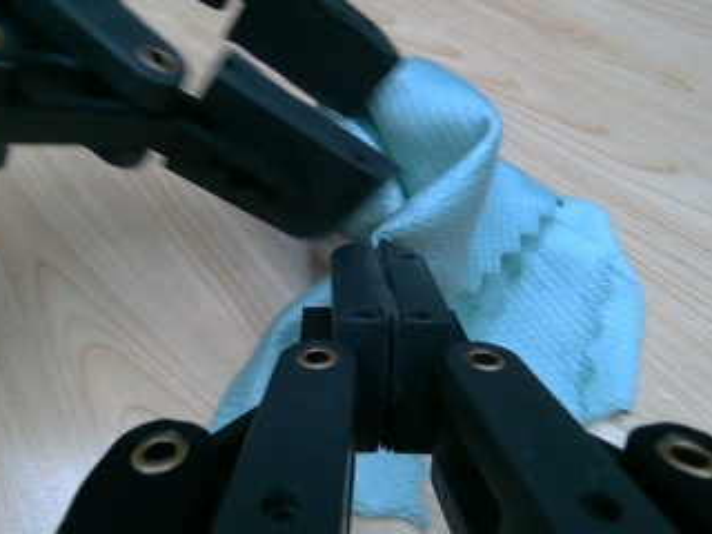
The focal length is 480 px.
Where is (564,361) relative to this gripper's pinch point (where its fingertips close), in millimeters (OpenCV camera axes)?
(64, 22, 47)

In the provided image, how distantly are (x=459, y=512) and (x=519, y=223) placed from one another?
0.127m

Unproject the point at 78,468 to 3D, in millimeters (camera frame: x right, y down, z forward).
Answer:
(-84, 61, 141)

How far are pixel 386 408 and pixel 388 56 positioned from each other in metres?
0.078

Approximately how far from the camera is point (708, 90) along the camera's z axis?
24.1cm

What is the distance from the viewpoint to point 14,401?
0.498 ft

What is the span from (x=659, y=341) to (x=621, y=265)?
0.030 m

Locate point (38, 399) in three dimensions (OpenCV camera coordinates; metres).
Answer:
(-0.104, 0.044, 0.152)

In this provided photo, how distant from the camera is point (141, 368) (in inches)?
6.26

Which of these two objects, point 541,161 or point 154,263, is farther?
point 541,161

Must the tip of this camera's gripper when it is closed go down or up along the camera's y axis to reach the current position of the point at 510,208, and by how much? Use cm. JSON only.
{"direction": "up", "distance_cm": 3.0}

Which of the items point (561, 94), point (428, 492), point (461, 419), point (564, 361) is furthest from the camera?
point (561, 94)

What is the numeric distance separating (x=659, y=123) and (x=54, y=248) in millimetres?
270

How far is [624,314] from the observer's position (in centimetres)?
17.0

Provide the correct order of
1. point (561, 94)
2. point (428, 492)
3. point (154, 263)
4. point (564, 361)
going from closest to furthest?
point (428, 492)
point (564, 361)
point (154, 263)
point (561, 94)

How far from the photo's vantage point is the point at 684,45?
0.859ft

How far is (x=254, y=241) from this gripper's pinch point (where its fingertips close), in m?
0.090

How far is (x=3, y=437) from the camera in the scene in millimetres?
145

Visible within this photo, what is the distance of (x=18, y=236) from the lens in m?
0.191

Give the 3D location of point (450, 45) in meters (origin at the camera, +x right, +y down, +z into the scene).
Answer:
(0.051, -0.120, 0.264)

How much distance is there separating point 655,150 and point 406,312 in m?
0.194

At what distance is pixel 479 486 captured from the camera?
6.6 cm

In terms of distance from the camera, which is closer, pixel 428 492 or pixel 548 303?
pixel 428 492

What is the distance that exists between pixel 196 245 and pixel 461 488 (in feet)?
0.483

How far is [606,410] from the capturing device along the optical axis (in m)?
0.151

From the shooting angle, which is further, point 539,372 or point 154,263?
point 154,263

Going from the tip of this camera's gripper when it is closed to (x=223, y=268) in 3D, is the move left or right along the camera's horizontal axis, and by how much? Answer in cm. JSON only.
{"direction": "left", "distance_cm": 5.4}
